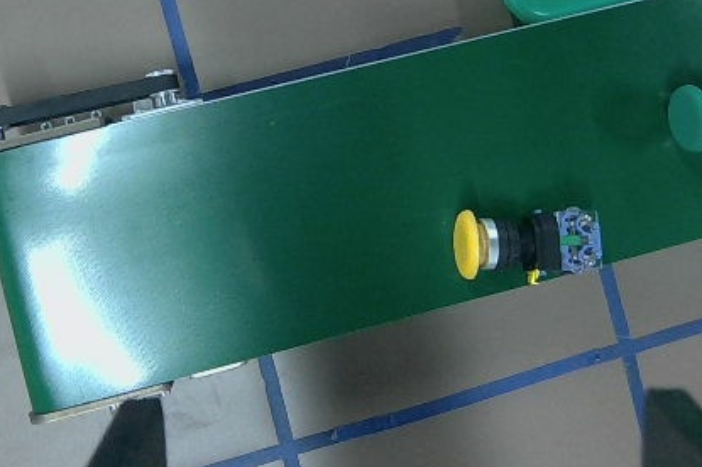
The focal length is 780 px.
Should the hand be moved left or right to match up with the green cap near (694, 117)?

right

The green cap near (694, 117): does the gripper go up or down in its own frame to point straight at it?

up

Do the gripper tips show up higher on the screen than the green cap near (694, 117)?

no

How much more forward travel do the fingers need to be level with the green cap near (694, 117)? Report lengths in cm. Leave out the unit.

29.5

